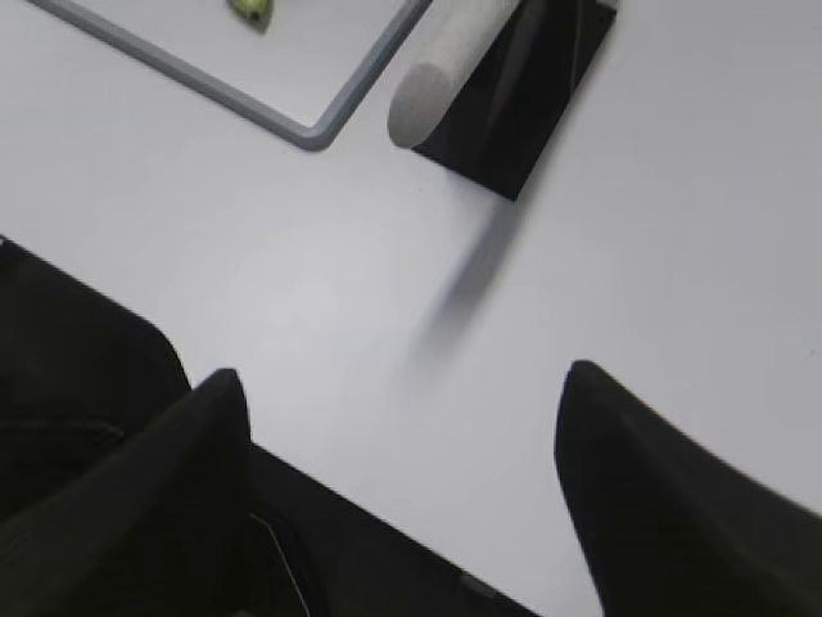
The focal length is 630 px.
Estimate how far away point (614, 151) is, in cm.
37.5
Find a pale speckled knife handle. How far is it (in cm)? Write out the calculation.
Pixel: (441, 71)
Opposite edges: (425, 50), (467, 79)
Span in the image = √((467 - 425)² + (79 - 50)²) = 51 px
Actual span ≈ 1.7 cm
Distance from the camera = focal length · actual span / span in the image = 630 · 1.7 / 51 = 21.0 cm
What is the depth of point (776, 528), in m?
0.07
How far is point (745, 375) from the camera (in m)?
0.33
